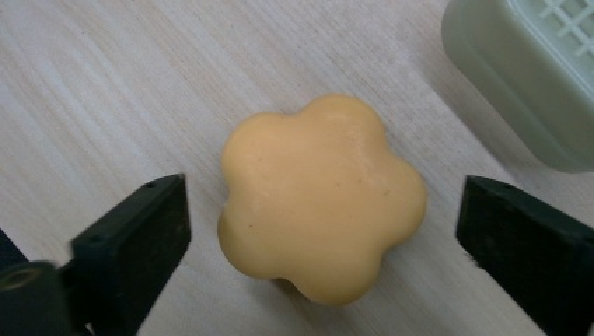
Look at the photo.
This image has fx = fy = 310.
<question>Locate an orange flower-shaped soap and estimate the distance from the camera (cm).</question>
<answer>(x=320, y=196), 8.8 cm</answer>
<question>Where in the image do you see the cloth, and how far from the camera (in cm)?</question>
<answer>not in the image</answer>
